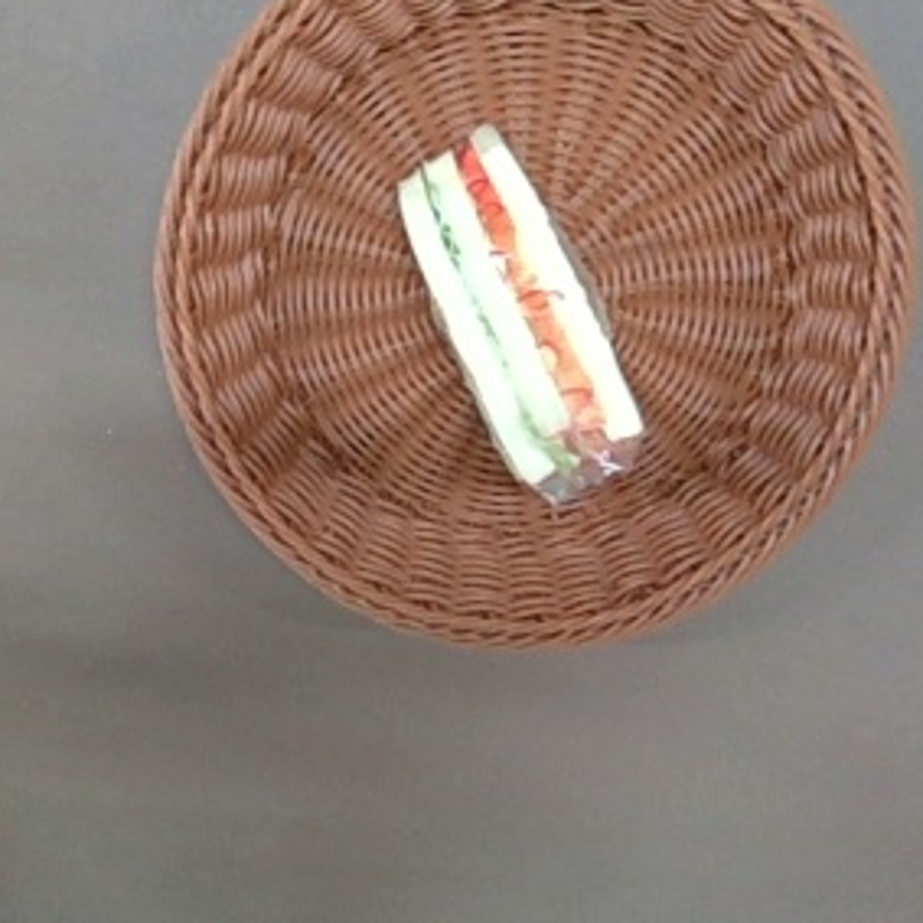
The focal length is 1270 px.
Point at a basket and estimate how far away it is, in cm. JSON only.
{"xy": [278, 396], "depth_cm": 54.7}
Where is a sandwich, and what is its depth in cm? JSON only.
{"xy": [526, 317], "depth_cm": 45.0}
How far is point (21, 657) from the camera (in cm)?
61.5
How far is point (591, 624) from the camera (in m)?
0.54
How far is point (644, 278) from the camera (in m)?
0.52
